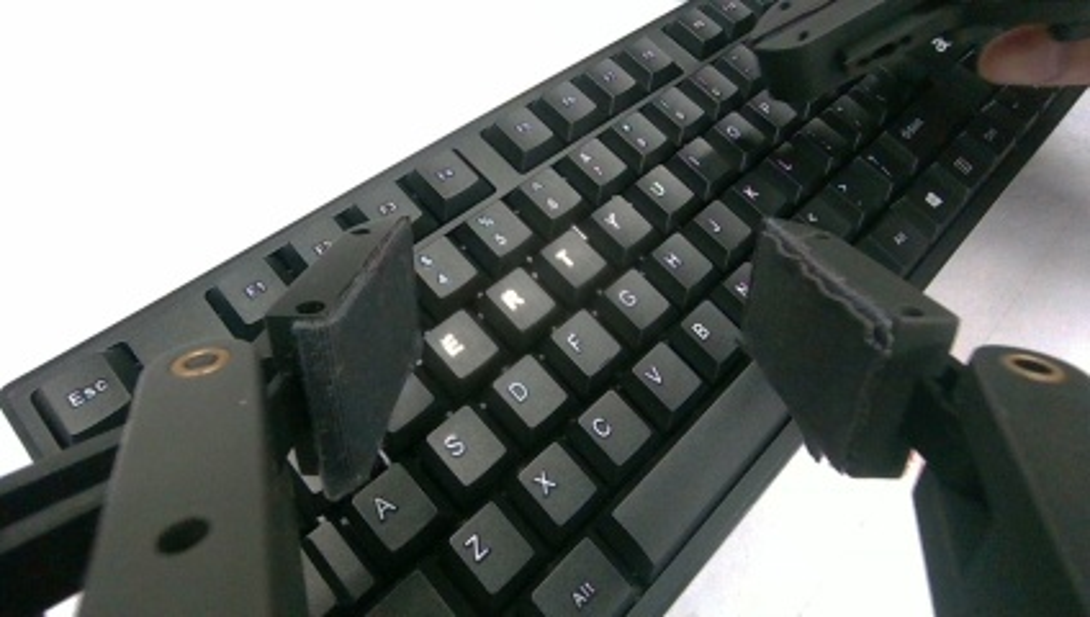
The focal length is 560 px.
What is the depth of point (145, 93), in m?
0.176
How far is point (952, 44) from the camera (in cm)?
22.6
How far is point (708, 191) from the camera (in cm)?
16.6
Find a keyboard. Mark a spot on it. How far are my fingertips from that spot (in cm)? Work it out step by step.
Where the fingertips would meet: at (569, 284), depth ~ 10.8 cm
Keyboard: at (625, 170), depth ~ 16.3 cm
Forward = object depth - fingertip depth = 16.3 - 10.8 = 5.5 cm
Right of the fingertips ~ 1.9 cm
Down from the fingertips ~ -3.6 cm
Straight-line distance = sqrt(forward**2 + right**2 + down**2) = sqrt(5.5**2 + 1.9**2 + (-3.6)**2) = 6.8 cm
